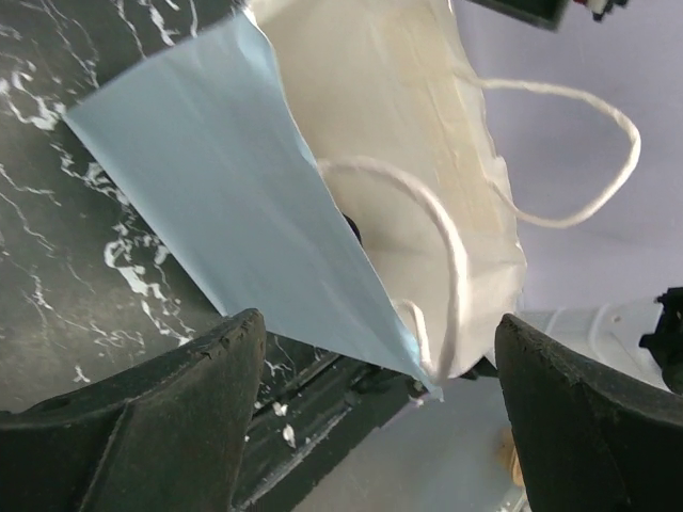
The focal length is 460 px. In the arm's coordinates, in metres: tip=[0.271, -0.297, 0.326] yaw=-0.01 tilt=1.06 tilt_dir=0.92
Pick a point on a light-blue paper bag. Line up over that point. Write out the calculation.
Light-blue paper bag: pixel (185, 128)
Spot straight below the gripper: (92, 255)
Offset right in the picture ≈ 0.006 m
Offset up in the picture ≈ 0.078 m
Picture right, in the arm's axes = (cos(yaw), sin(yaw)) = (cos(-0.01), sin(-0.01)) = (1.000, -0.010)
Picture up, in the arm's axes = (-sin(yaw), cos(yaw)) = (0.010, 1.000)
Move = offset right * picture right + offset up * picture up = 0.006 * (1.000, -0.010) + 0.078 * (0.010, 1.000) = (0.007, 0.078) m
New position = tip + move = (0.271, -0.297) + (0.007, 0.078) = (0.278, -0.219) m
Length of the move = sqrt(0.007^2 + 0.078^2) = 0.078 m
Lined up already (within 0.02 m)? 0.078 >= 0.02, so no
